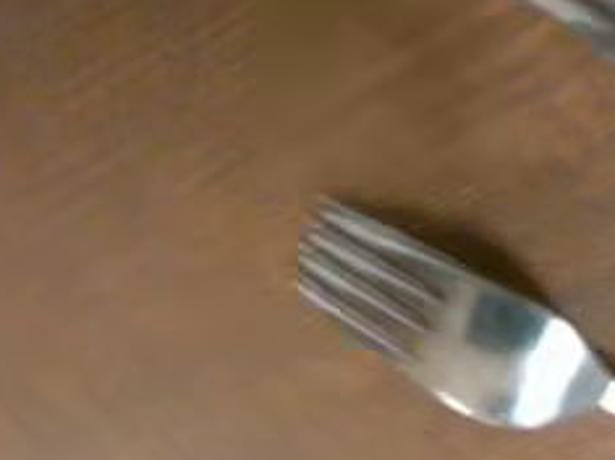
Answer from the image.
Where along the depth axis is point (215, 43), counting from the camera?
Point (215, 43) sits about 178 millimeters away.
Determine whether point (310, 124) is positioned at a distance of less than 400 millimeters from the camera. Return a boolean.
True
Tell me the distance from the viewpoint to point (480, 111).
Looks like 166 millimeters.
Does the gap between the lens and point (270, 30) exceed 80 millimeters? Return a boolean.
True
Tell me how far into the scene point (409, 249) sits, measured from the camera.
That's 175 millimeters.
